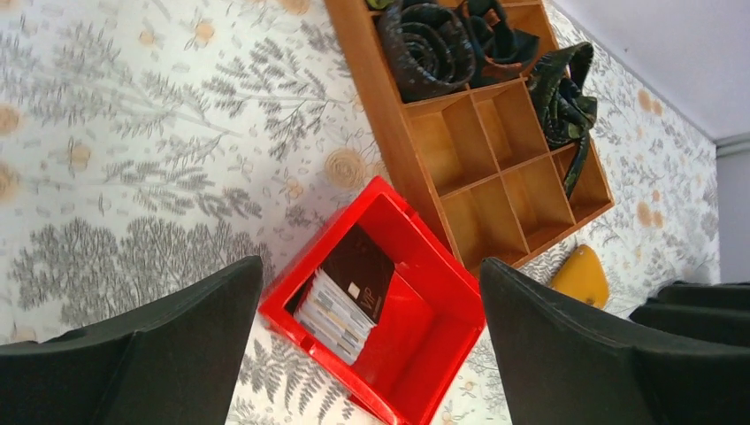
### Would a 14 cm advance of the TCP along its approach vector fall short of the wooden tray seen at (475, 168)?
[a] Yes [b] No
[a]

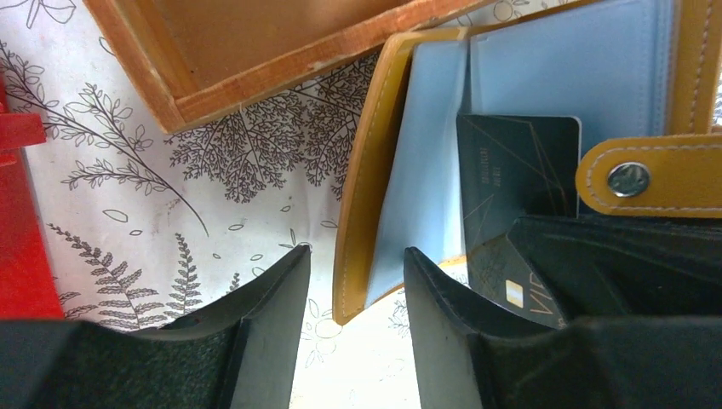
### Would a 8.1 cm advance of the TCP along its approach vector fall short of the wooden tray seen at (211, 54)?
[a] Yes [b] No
[b]

